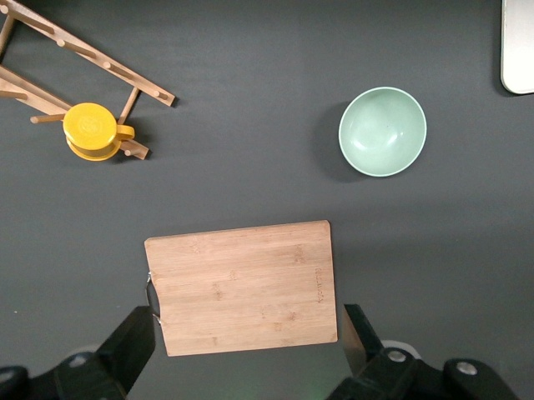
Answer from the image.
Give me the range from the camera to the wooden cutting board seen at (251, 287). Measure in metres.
0.591 metres.

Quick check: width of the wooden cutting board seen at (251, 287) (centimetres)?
It's about 32.4 centimetres across.

